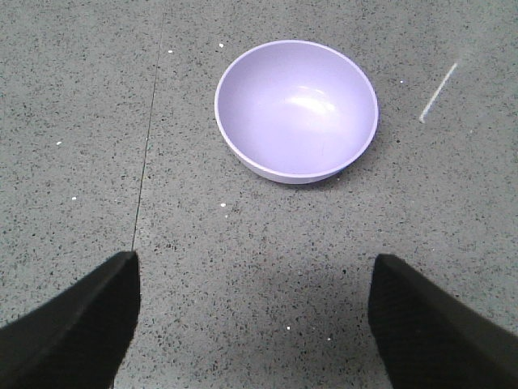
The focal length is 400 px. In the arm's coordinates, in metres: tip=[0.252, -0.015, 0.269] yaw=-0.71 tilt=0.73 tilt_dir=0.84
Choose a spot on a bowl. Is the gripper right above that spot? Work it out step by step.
Bowl: at (295, 105)
Where the gripper would land: (247, 314)
Offset right in the picture ≈ 0.042 m
Offset up in the picture ≈ 0.185 m
Picture right, in the arm's axes = (cos(yaw), sin(yaw)) = (cos(-0.71), sin(-0.71)) = (0.758, -0.652)
Picture up, in the arm's axes = (-sin(yaw), cos(yaw)) = (0.652, 0.758)
Move = offset right * picture right + offset up * picture up = 0.042 * (0.758, -0.652) + 0.185 * (0.652, 0.758) = (0.152, 0.113) m
Target = tip + move = (0.252, -0.015) + (0.152, 0.113) = (0.404, 0.098) m
Distance to move = sqrt(0.152^2 + 0.113^2) = 0.189 m
Lined up (within 0.02 m)? 0.189 >= 0.02, so no
